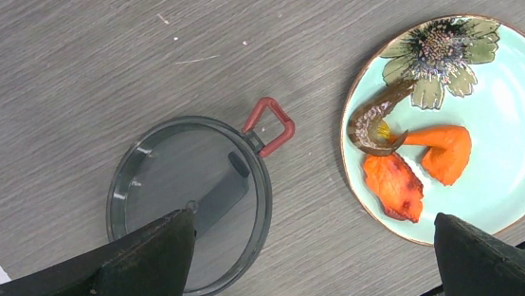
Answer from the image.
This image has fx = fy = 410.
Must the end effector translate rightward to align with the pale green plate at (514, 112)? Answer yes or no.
Yes

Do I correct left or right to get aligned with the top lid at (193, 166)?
left

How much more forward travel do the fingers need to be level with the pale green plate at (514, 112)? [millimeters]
188

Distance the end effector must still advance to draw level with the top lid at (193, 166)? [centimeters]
15.0

